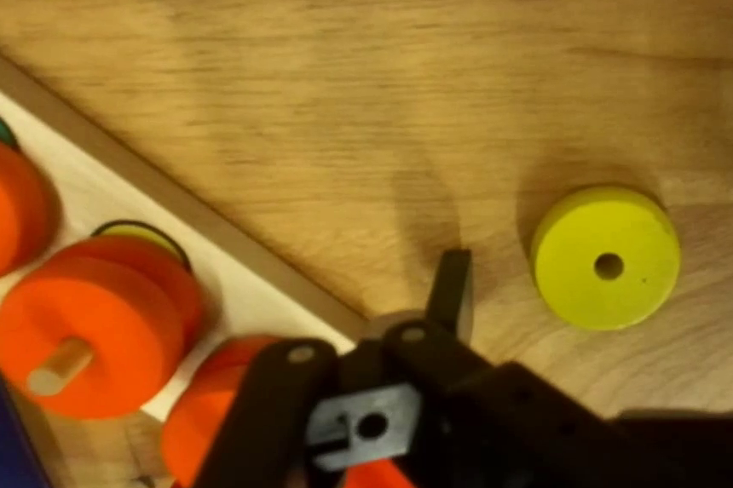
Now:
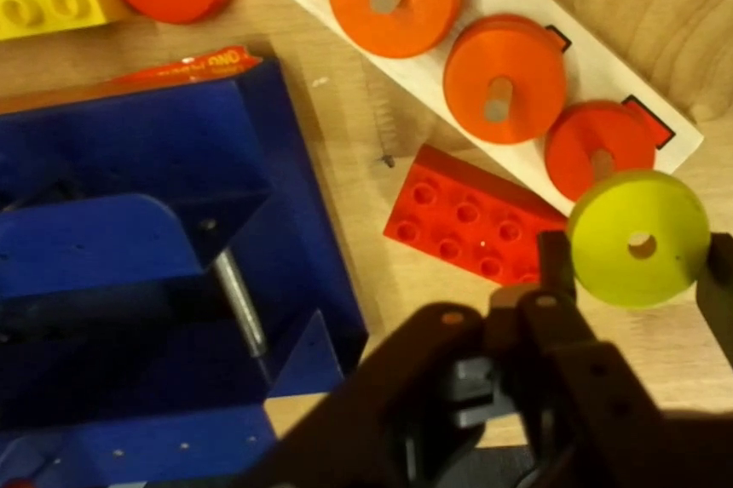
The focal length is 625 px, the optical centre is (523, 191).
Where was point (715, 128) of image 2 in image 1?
hidden
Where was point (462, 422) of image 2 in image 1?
on the gripper
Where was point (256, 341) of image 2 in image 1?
out of view
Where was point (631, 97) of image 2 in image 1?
hidden
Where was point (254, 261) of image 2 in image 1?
out of view
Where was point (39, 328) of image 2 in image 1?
out of view
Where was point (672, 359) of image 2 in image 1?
out of view
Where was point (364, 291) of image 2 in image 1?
out of view
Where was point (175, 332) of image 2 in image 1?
out of view
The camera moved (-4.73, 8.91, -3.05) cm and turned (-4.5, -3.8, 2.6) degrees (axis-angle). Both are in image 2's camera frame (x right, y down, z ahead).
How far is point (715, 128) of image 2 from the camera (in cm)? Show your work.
Same point in image 1: hidden, so can't triangulate
Estimated depth ~ 22.4 cm
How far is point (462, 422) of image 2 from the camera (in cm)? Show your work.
Same point in image 1: it moves with the camera, so can't triangulate
Estimated depth ~ 11.8 cm
